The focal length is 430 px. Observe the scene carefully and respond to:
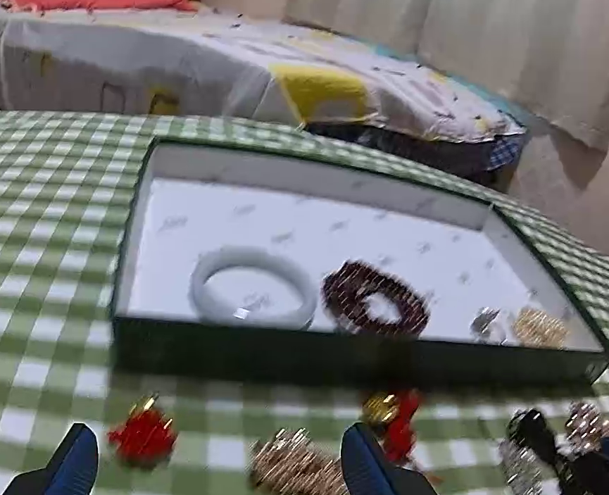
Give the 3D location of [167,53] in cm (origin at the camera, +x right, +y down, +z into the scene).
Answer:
(-22.2, -35.0, 68.6)

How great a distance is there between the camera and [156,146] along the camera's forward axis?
0.325 meters

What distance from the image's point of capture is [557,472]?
189 mm

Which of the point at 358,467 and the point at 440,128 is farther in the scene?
the point at 440,128

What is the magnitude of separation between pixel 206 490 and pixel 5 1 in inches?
92.15

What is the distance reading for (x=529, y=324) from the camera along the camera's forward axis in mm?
288

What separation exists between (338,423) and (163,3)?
90.27 inches

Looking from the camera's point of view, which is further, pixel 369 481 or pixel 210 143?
pixel 210 143

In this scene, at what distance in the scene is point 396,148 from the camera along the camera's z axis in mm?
911

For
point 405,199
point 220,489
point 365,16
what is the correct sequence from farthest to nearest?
1. point 365,16
2. point 405,199
3. point 220,489

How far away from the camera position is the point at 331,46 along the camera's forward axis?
1385mm

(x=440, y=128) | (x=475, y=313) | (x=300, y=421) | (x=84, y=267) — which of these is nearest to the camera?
(x=300, y=421)

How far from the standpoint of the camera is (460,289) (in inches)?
12.56

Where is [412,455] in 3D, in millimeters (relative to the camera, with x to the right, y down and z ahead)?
(52, 91, 177)

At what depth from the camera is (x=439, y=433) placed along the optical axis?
19.5 cm

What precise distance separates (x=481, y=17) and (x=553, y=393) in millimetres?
1779

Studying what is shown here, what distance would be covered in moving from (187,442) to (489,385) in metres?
0.177

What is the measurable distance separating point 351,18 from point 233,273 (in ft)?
6.646

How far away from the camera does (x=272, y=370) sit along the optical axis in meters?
0.188

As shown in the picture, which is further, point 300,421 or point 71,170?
point 71,170

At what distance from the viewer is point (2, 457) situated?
118 mm

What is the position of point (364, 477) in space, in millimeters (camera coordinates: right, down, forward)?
(17, 55, 96)

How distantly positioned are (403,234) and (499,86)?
61.87 inches
